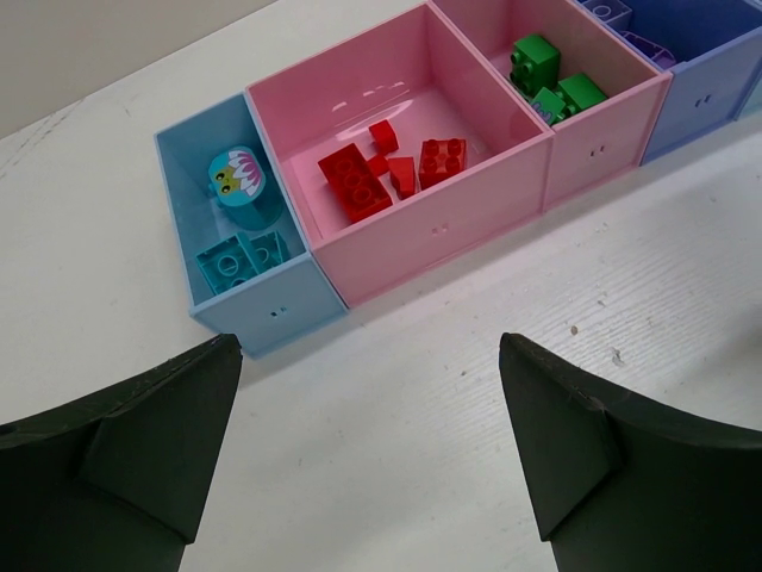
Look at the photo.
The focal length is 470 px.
(1) Looking at the image, how far left or right of the fingertips is the wide pink bin at (408, 72)? Round it. Say it as you would aloud.
Solution: three centimetres to the right
(2) What left-right shift would put the TCP in line with the light blue bin at (289, 300)? Round it. Say it as you would aloud.
Solution: five centimetres to the left
(3) how far ahead along the gripper direction is the light blue bin at (289, 300)
Round it. Say it as you would aloud.
Solution: nine centimetres
(4) Along the line the hand is pointing, how far ahead of the fingertips does the wide pink bin at (408, 72) lie? Round it. Say it as you would aloud.
Solution: twenty-nine centimetres
